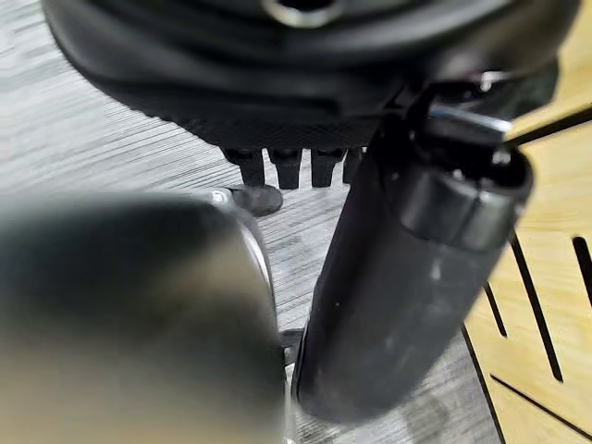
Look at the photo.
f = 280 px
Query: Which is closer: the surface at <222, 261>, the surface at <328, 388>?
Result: the surface at <328, 388>
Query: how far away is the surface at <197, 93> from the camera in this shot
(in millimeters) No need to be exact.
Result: approx. 56 millimeters
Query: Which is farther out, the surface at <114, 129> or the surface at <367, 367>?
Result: the surface at <114, 129>
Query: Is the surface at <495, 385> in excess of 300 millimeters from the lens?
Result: yes
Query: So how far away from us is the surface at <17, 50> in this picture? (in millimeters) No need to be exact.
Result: approx. 524 millimeters
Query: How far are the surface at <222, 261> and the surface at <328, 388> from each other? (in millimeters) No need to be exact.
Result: approx. 59 millimeters
